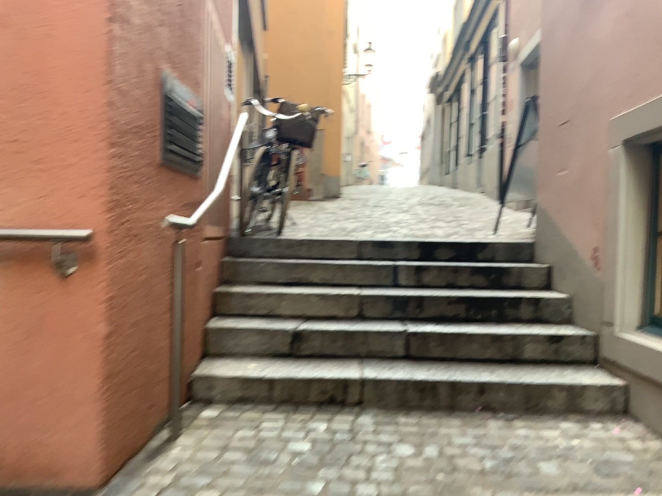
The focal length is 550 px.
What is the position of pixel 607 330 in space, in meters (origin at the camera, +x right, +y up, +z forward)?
(1.45, -0.42, 2.84)

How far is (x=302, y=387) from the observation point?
106 inches

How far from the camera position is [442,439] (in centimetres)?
226

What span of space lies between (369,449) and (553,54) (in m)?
2.87

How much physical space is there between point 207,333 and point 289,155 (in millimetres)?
1986

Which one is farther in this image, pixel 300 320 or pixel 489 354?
pixel 300 320

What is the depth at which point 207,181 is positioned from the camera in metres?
3.15

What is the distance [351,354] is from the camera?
300 cm

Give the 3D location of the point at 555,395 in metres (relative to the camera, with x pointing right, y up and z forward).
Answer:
(1.10, -0.71, 2.65)

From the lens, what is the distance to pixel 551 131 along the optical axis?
366 cm

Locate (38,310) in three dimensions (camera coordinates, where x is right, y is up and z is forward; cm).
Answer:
(-93, -20, 178)

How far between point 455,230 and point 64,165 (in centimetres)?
350

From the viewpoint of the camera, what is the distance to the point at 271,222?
4.47 meters

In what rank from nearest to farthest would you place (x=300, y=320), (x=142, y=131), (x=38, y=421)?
(x=38, y=421) → (x=142, y=131) → (x=300, y=320)

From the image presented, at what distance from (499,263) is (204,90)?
226 cm

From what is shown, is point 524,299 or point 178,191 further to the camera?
point 524,299

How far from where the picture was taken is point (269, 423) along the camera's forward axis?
2.37 m

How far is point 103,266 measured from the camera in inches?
71.7

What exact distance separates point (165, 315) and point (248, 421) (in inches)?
22.9

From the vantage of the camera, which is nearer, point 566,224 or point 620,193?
point 620,193

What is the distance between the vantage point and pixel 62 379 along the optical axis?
1.79 metres

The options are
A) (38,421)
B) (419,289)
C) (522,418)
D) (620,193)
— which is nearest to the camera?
(38,421)

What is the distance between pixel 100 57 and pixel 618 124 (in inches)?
90.8
